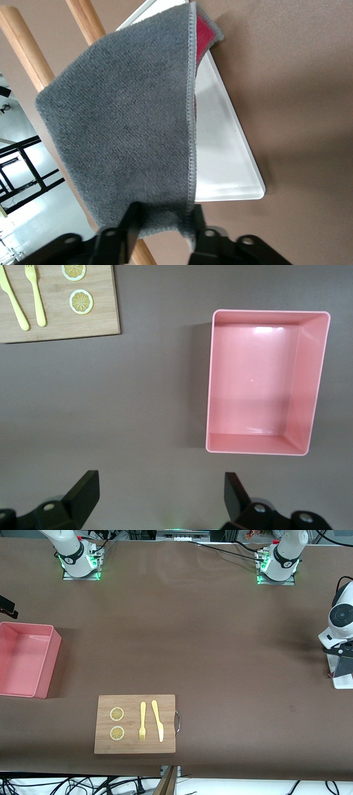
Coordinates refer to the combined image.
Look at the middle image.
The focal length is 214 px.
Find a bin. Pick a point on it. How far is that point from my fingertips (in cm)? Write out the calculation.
Where the fingertips would meet: at (163, 476), depth ≈ 16.4 cm
Bin: at (259, 381), depth ≈ 55.7 cm
Forward = object depth - fingertip depth = 55.7 - 16.4 = 39.3 cm
Right of the fingertips ≈ 22.3 cm
Down from the fingertips ≈ -10.5 cm
Total distance = sqrt(forward^2 + right^2 + down^2) = sqrt(39.3^2 + 22.3^2 + (-10.5)^2) = 46.4 cm
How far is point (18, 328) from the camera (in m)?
0.55
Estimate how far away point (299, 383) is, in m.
0.53
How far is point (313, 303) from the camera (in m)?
0.51
